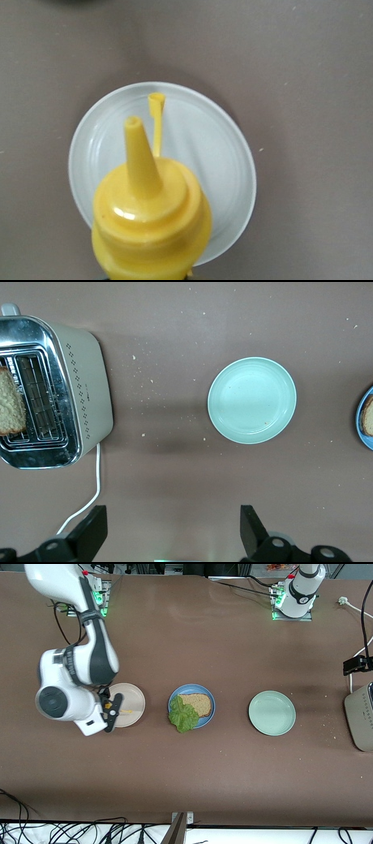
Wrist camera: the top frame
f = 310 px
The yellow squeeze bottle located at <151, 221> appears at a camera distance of 97 millimeters.
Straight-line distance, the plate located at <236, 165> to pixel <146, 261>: 218 millimeters.
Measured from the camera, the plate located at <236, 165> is 309 millimeters away.
